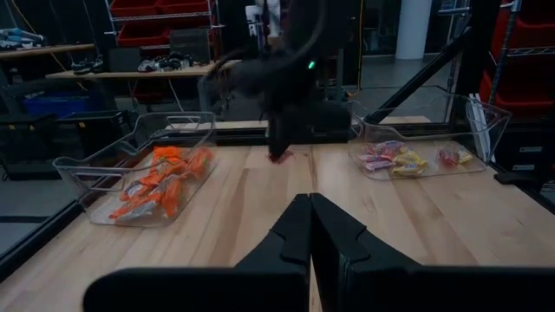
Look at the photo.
| the spot at pixel column 179, row 37 camera distance | 3.01m |
| depth excess of the spot at pixel column 173, row 46 over the spot at pixel column 398, row 252 | 2.96m |
| range the spot at pixel column 308, row 239 to the spot at pixel column 398, row 252 | 0.02m |
| farther from camera (the spot at pixel column 505, row 93 vs the spot at pixel column 308, row 239) | the spot at pixel column 505, row 93 |
| viewer distance to the spot at pixel column 83, row 123 | 2.11m |
| the spot at pixel column 72, row 114 depth value | 2.20m |
| point-to-point distance the spot at pixel column 505, row 93–the spot at pixel column 83, row 123 | 2.69m |
